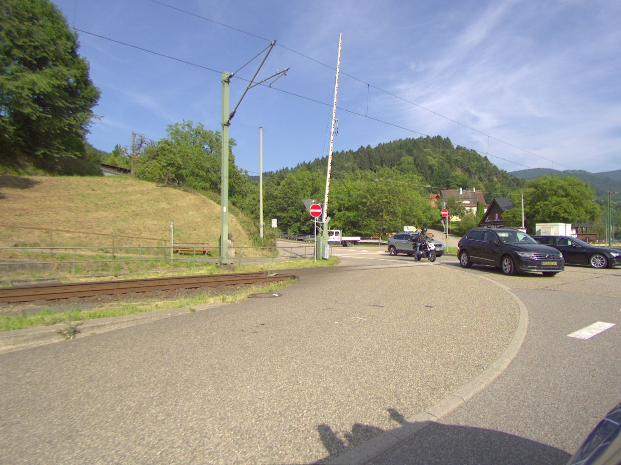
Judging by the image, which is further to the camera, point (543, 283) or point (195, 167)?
point (195, 167)

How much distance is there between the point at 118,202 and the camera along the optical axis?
24.9 meters

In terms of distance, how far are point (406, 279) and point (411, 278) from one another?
0.27m

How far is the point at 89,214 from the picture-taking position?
2079cm

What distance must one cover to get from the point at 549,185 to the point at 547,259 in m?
61.7

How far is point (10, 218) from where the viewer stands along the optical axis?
55.9ft

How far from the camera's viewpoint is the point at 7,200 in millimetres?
19154

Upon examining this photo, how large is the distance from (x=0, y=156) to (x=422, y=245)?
30.7m

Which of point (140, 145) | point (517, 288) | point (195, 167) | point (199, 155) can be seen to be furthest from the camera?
point (199, 155)

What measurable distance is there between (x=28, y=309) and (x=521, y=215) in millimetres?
74652

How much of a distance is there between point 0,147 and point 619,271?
39461 mm

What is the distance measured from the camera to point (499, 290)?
9.60 meters

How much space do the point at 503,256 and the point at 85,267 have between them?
1502cm

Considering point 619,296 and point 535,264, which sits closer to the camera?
point 619,296

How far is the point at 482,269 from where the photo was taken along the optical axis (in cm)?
1512

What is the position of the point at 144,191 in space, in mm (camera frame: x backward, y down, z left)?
(-30457, -3167, 13242)

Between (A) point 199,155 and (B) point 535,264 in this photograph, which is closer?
(B) point 535,264

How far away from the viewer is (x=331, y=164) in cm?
1987

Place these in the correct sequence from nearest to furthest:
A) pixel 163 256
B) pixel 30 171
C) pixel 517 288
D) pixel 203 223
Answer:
1. pixel 517 288
2. pixel 163 256
3. pixel 203 223
4. pixel 30 171

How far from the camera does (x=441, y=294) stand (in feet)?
29.3

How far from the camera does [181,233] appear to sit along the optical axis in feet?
74.9

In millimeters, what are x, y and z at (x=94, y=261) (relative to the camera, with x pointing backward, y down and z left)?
(-14171, 1033, 7996)

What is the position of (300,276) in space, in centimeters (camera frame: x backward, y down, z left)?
(-1169, 129, 30)
